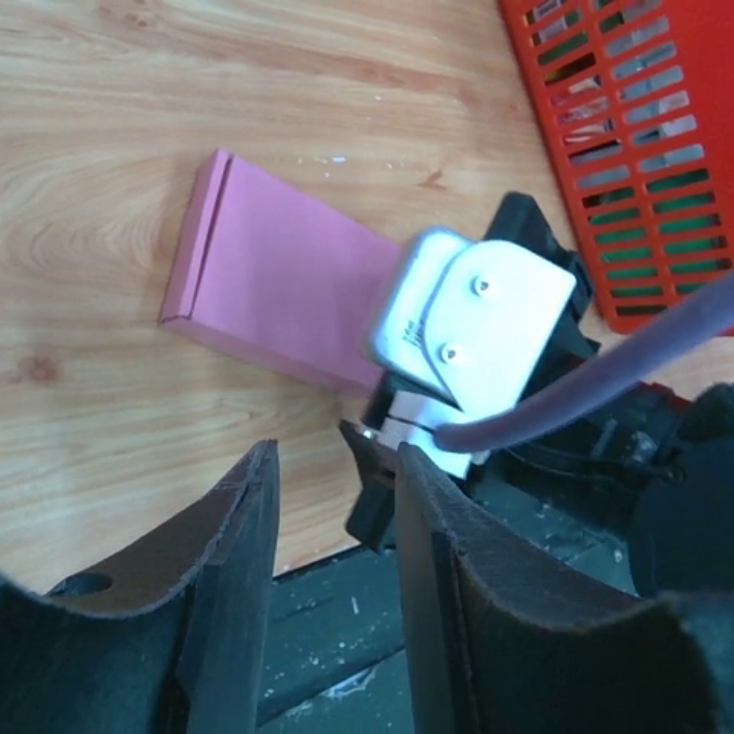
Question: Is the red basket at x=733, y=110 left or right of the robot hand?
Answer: right

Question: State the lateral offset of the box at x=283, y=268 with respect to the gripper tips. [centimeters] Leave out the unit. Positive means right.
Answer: -2.7

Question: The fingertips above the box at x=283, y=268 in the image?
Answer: no

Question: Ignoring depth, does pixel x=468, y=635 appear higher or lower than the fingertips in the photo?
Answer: lower

